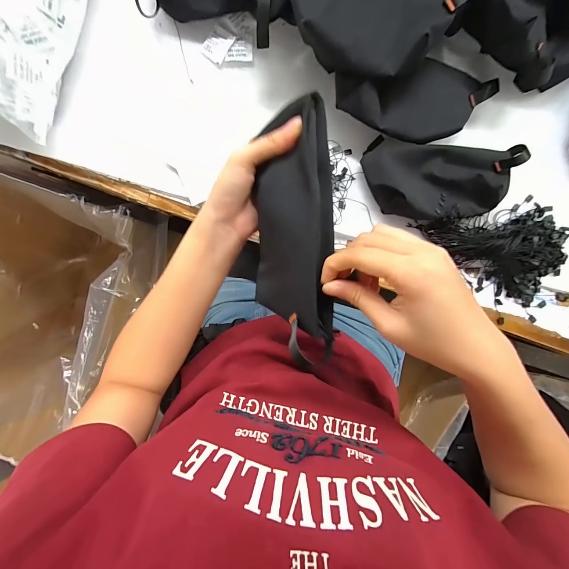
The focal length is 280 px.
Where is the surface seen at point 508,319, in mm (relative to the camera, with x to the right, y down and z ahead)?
(320, 50, 399)

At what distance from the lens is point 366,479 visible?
0.199 meters

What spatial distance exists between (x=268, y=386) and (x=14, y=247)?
0.923 m

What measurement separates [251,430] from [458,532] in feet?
0.519

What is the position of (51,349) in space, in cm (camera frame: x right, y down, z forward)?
(-71.6, 20.0, 86.0)

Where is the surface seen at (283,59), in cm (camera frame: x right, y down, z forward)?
(-0.2, -32.1, 39.9)

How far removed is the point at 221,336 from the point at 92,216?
0.441 meters

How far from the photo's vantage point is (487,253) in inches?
14.59

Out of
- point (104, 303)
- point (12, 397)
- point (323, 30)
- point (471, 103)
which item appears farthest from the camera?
point (12, 397)

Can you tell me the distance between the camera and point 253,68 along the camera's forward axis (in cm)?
40.3

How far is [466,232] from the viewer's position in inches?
15.09

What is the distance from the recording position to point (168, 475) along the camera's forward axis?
0.186 m

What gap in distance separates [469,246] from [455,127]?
6.04 inches

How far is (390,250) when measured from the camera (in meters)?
0.186

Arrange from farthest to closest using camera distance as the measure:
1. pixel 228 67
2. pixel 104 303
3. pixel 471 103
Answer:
1. pixel 104 303
2. pixel 228 67
3. pixel 471 103

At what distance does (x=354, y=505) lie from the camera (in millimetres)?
189

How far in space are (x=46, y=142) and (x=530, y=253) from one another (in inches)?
26.94

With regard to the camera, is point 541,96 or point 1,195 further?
point 1,195

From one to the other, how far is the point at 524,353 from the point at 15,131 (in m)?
1.536

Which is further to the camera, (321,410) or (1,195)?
(1,195)

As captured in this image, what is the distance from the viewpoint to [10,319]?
0.836 m

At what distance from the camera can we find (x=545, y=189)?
38.3 cm

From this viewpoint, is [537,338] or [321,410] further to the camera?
[537,338]
